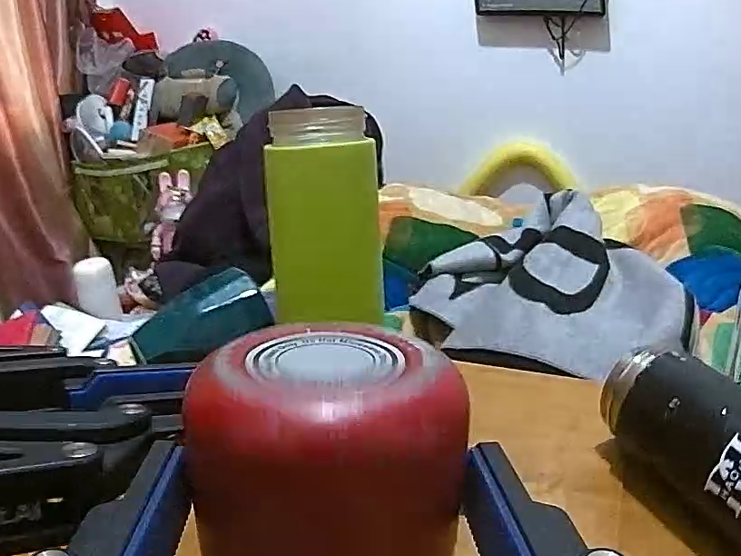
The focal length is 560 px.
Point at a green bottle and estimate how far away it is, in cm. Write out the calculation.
Location: (321, 161)
Opposite edges: (269, 219), (377, 213)
Span in pixels = sqrt((377 - 269)**2 + (219 - 213)**2) = 108 px
Actual span ~ 5.8 cm
Depth = focal length * actual span / span in pixels = 560 * 5.8 / 108 = 30.1 cm
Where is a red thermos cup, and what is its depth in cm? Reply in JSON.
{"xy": [325, 440], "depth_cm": 9.1}
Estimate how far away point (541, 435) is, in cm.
29.7
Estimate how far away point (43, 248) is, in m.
1.777
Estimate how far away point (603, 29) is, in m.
1.360
